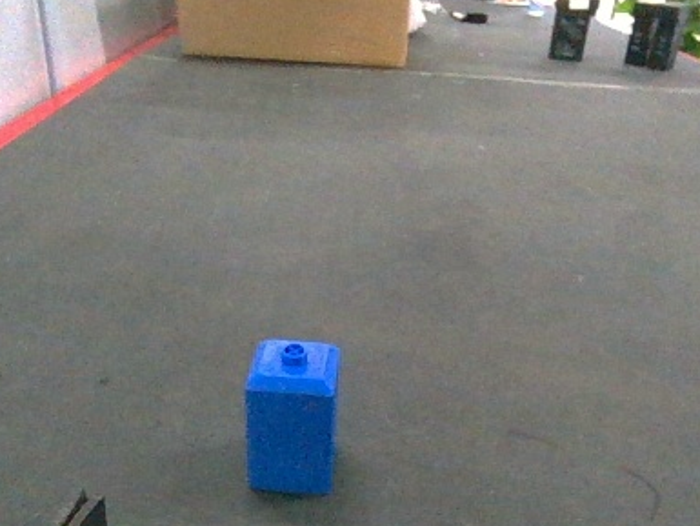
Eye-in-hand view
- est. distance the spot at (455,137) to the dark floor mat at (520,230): 342mm
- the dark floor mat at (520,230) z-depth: 754mm
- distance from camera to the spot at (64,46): 1232mm
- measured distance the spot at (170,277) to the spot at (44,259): 121mm
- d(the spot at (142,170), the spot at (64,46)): 488mm
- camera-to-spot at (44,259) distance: 647mm
